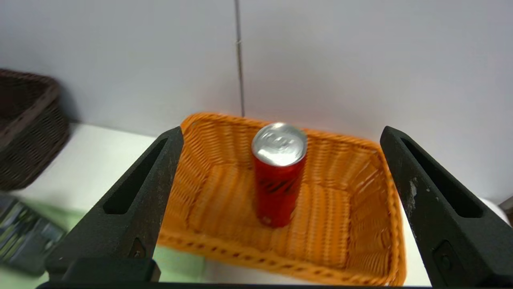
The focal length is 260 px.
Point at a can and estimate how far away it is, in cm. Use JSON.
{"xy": [278, 145], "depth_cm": 25.6}
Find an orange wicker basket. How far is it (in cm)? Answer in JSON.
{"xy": [339, 246], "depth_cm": 34.0}
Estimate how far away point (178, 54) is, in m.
0.343
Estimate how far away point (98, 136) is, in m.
0.480
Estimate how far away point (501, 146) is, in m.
0.328
